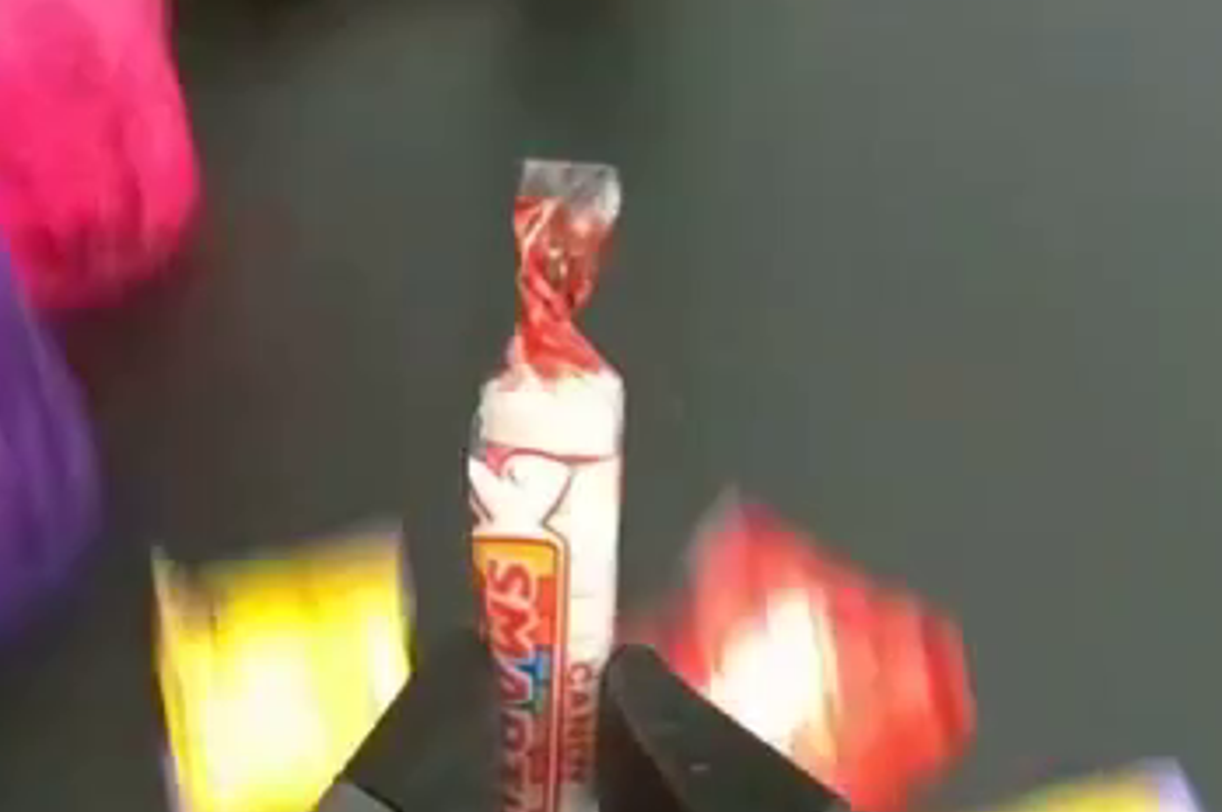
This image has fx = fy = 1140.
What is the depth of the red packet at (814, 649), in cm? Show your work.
Actual size: about 8.2 cm
Opposite edges: (690, 561), (955, 750)
Size in pixels = sqrt((955 - 690)^2 + (750 - 561)^2) = 325 px
Depth = focal length * actual size / size in pixels = 1140 * 8.2 / 325 = 28.8 cm
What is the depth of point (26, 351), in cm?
34.2
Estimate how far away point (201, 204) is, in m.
0.47
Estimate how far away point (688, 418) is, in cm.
34.8
